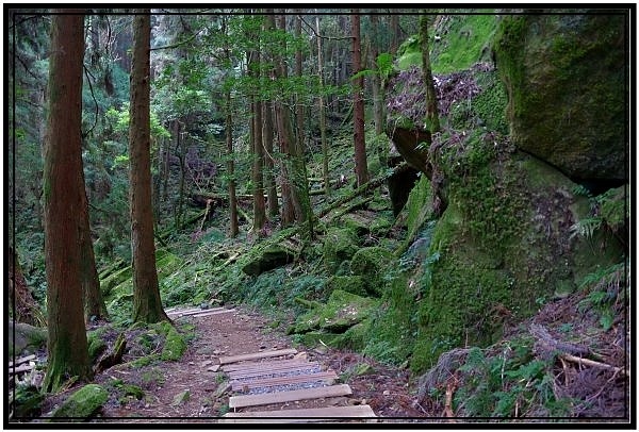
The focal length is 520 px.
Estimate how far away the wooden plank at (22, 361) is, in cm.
678.9
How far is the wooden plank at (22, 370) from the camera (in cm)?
607.8
